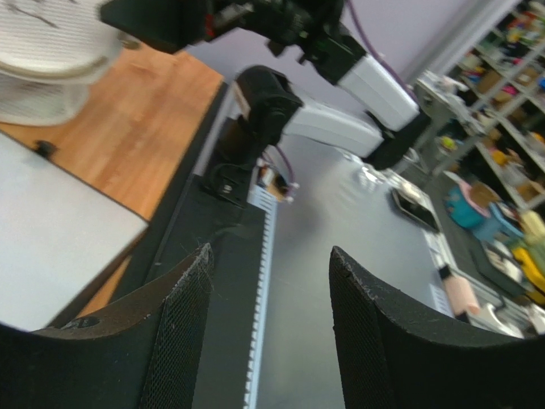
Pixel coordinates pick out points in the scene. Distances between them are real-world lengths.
Operator: What's the spatial distance between pixel [156, 178] and pixel [172, 90]?
Robot: Approximately 0.207 metres.
Operator: Check which of pixel [544, 83] and pixel [80, 96] is farther from the camera.
Robot: Probably pixel [544, 83].
Operator: I'd like to know which is nearer the camera: pixel [156, 178] or pixel [378, 165].
Robot: Pixel [156, 178], I think.
Operator: How far from the camera would you say pixel [172, 90] is?
Robot: Its depth is about 0.586 metres.
Operator: Are the camera and pixel [177, 129] less than 1 metre apart?
Robot: Yes
Operator: how far between pixel [146, 141] and pixel [544, 83]
Robot: Estimated: 3.898 metres.
